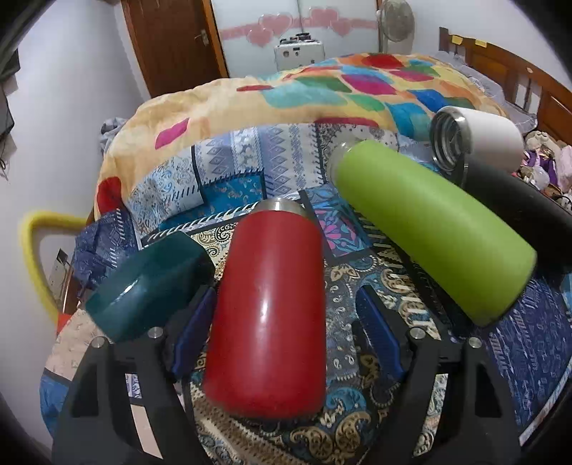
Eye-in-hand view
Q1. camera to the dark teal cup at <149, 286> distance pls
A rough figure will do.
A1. About 106 millimetres.

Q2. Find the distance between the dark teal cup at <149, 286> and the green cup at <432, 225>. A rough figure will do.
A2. About 170 millimetres.

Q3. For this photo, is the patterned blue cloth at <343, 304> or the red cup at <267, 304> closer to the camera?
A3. The red cup.

